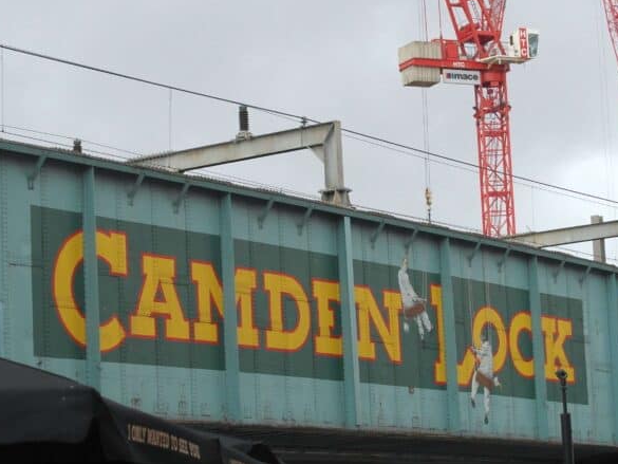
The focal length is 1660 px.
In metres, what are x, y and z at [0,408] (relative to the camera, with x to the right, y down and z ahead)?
(-1.60, 0.92, 8.60)

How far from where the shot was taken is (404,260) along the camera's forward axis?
1350 inches

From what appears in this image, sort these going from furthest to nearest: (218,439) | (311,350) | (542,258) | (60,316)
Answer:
1. (542,258)
2. (311,350)
3. (60,316)
4. (218,439)

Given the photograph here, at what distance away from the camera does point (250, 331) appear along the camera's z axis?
100ft

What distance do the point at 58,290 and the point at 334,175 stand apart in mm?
8500

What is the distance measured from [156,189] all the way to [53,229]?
2.56 meters

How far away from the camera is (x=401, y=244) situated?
3429 centimetres

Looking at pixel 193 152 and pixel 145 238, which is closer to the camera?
pixel 145 238

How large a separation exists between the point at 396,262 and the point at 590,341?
772 centimetres

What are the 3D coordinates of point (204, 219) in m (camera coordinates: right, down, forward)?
(-1.89, -0.23, 30.07)

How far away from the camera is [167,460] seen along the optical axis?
31.0ft

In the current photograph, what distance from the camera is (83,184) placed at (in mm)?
27903

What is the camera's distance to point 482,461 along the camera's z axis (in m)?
43.0

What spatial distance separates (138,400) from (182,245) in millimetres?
3006

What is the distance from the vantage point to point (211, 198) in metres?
30.2

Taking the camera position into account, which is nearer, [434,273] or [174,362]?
[174,362]

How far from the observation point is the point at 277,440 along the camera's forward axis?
33.7 m

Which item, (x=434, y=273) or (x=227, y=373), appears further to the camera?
(x=434, y=273)

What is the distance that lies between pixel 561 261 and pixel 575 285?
0.95 metres

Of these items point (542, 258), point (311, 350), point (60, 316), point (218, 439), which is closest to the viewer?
point (218, 439)

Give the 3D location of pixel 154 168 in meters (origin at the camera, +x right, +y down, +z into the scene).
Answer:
(-2.68, -1.10, 28.88)

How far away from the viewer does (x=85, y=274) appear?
27.6 m

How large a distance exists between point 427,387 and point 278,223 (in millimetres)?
5367
